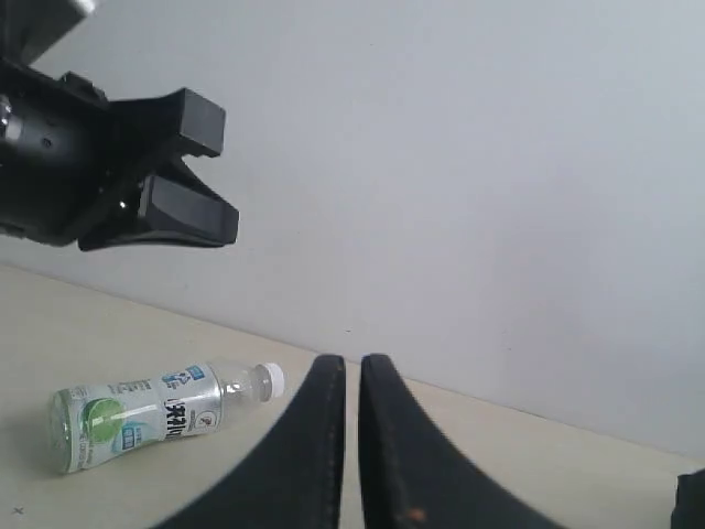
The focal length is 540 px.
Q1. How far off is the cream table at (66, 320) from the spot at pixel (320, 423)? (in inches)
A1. 29.3 inches.

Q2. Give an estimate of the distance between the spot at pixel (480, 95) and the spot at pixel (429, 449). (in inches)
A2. 23.7 inches.

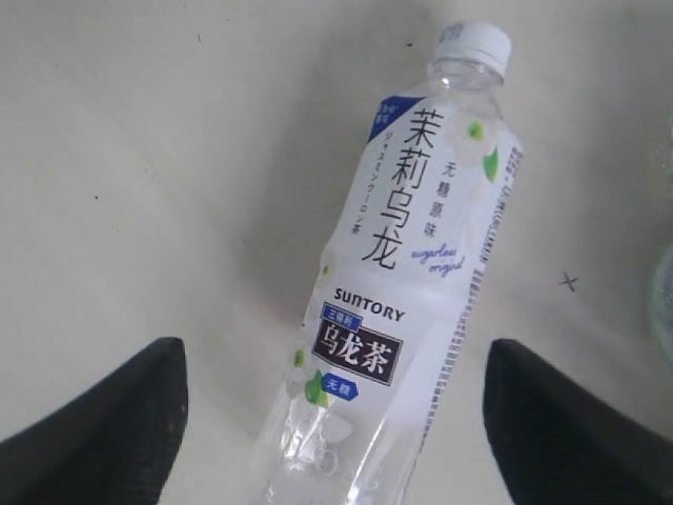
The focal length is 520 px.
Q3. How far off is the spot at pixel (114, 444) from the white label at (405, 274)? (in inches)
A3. 4.5 inches.

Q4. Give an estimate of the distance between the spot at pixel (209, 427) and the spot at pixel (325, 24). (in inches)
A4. 7.7 inches.

